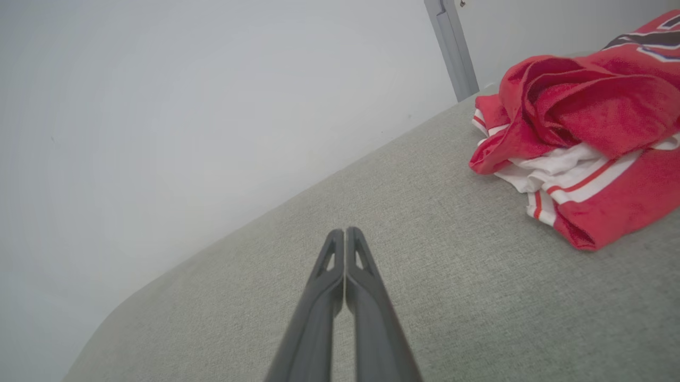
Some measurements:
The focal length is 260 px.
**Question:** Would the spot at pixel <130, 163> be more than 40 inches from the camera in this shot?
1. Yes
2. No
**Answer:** 2

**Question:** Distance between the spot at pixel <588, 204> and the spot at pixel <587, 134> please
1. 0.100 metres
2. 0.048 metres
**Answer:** 2

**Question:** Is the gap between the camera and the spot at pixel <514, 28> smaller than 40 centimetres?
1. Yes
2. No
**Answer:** 2

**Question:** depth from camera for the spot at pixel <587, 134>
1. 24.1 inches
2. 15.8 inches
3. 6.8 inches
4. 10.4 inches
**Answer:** 3

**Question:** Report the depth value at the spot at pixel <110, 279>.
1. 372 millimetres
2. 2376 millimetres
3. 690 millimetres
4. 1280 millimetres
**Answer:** 3

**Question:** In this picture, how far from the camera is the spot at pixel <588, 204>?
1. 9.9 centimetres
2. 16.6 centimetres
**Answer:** 2

